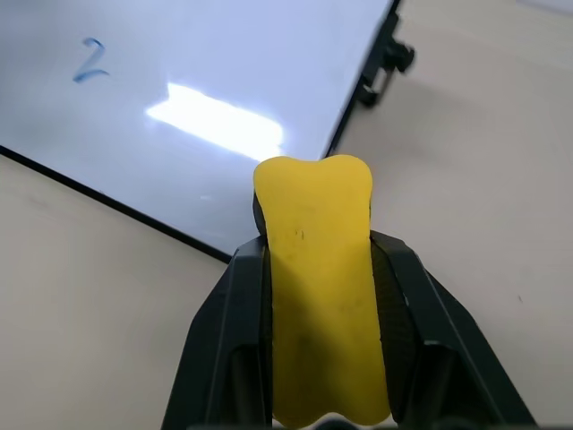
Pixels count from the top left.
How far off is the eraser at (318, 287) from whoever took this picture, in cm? about 8.3 centimeters
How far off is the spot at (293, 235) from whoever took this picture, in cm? about 8.9 centimeters
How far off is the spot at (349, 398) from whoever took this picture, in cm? about 7.7 centimeters
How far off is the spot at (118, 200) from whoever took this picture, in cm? about 19.0 centimeters
